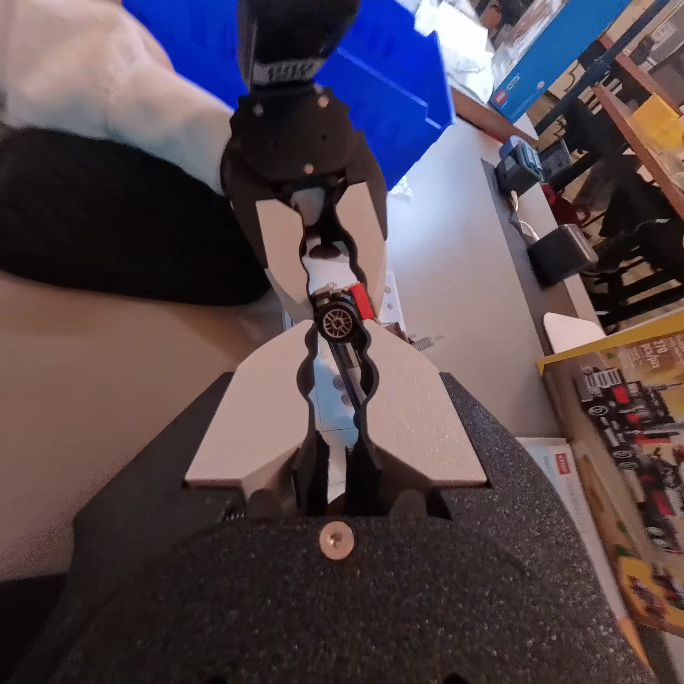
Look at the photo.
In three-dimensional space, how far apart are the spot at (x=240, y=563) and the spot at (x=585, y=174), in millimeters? 3514 millimeters
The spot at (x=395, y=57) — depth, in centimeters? 39.2 centimeters
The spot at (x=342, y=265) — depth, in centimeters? 29.8 centimeters
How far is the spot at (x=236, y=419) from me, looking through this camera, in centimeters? 7.7 centimeters
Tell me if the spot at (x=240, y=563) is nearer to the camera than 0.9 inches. nope
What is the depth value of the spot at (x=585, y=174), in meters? 2.451 meters
